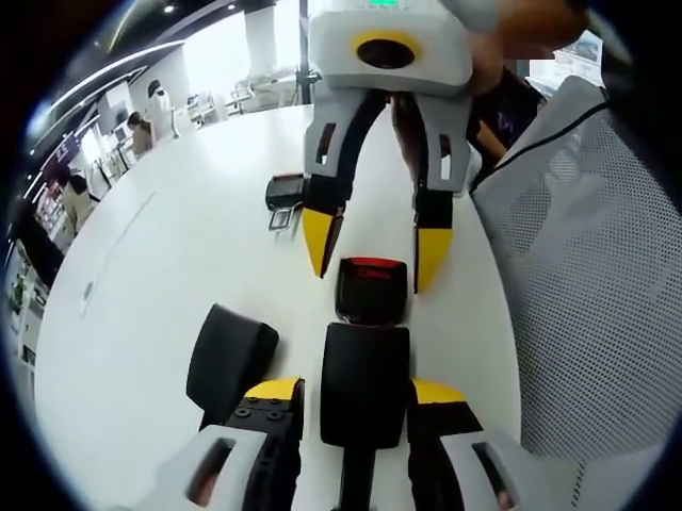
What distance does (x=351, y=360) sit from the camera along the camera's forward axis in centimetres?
11.8

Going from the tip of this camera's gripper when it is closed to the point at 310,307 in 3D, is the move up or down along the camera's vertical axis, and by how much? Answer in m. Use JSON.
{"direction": "up", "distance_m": 0.031}

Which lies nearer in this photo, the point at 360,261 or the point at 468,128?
the point at 468,128

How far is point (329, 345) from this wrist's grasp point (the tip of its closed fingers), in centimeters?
2.4

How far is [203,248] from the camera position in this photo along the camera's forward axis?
204 mm

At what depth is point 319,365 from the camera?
0.466 feet

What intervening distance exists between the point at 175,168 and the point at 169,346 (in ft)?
1.445

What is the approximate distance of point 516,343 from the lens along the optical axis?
14.9 centimetres

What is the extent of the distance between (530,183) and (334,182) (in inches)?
7.67

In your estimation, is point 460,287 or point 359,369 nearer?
point 359,369

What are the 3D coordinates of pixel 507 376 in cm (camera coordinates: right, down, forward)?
(12.0, 8.1, 12.9)

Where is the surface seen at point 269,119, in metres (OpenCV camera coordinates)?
(-0.226, -0.416, 0.488)

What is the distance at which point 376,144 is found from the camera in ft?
1.100

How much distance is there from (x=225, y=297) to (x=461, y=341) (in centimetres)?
19.4

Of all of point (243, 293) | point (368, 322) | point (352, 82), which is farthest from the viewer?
point (243, 293)

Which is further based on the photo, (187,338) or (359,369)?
(187,338)

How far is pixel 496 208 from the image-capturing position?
20.9 centimetres

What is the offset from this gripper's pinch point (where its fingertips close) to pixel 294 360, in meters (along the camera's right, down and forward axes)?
(-0.043, 0.003, 0.028)

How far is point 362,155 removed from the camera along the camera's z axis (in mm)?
306

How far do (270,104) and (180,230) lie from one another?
441.0cm

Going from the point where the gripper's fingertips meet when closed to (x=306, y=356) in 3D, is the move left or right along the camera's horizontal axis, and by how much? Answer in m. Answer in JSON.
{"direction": "left", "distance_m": 0.034}

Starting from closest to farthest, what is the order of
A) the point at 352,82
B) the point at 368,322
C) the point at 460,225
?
the point at 352,82
the point at 368,322
the point at 460,225

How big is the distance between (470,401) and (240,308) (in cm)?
18.8

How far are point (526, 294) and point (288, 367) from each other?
0.668 ft

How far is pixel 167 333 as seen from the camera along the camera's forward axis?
0.486 ft

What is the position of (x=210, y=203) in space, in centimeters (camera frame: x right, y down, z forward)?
(-19.0, -9.0, 25.2)

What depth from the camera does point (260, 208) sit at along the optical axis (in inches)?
9.38
